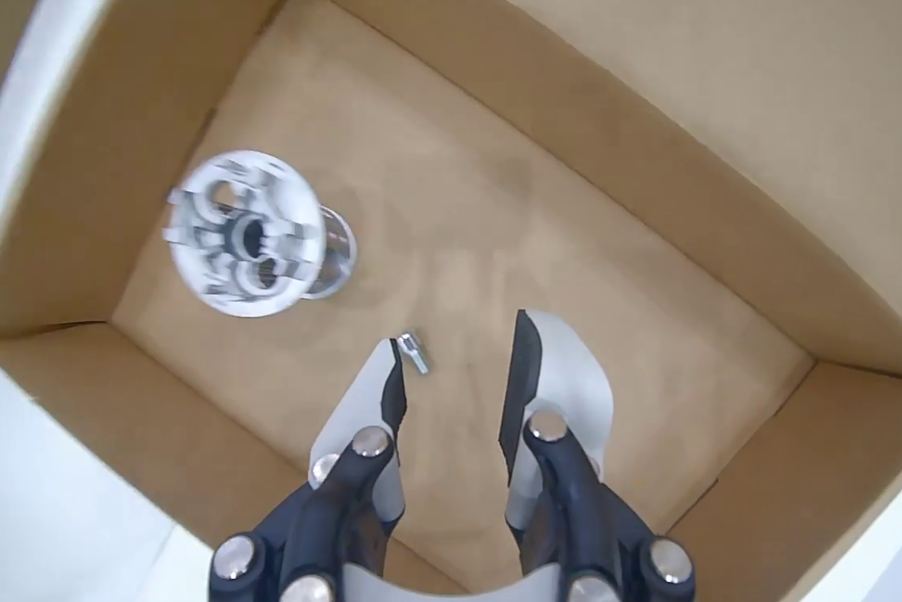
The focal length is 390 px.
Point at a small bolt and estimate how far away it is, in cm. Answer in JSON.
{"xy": [413, 356], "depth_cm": 18.9}
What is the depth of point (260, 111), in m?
0.184
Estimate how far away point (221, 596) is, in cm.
6.3
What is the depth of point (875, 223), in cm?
11.0
